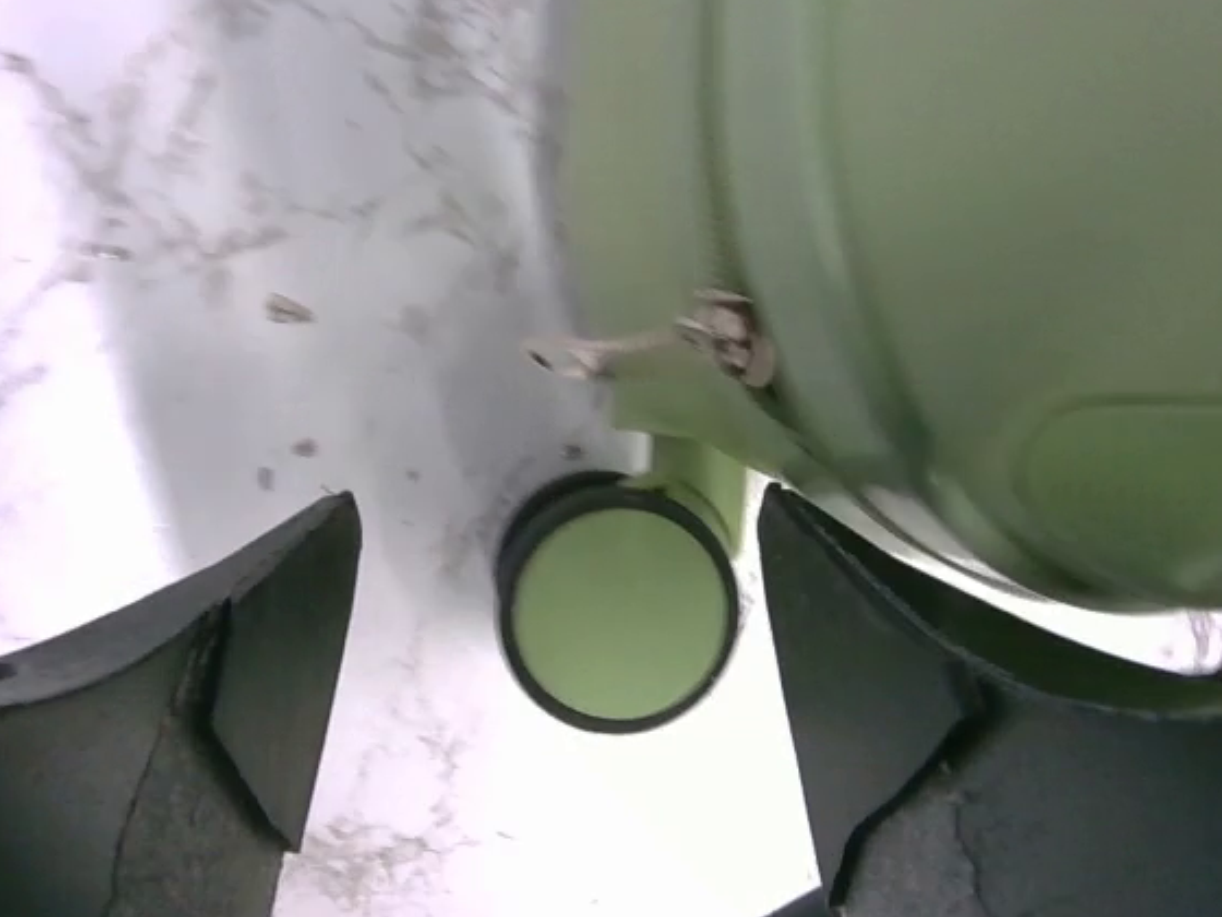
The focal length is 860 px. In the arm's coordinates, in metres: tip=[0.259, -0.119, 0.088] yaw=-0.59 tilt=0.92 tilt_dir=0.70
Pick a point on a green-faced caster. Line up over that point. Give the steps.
Green-faced caster: pixel (620, 605)
Where the gripper would land: (455, 474)
Gap right in the picture ≈ 0.023 m
Gap up in the picture ≈ -0.024 m
Picture right, in the arm's axes = (cos(yaw), sin(yaw)) = (cos(-0.59), sin(-0.59)) = (0.831, -0.556)
Picture up, in the arm's axes = (-sin(yaw), cos(yaw)) = (0.556, 0.831)
Move = gap right · picture right + gap up · picture up = 0.023 · (0.831, -0.556) + (-0.024) · (0.556, 0.831) = (0.006, -0.033) m
Goal = tip + move = (0.259, -0.119) + (0.006, -0.033) = (0.265, -0.152) m
Distance to move = √(0.006² + (-0.033)²) = 0.034 m
Already lined up (within 0.02 m)? 0.034 ≥ 0.02, so no
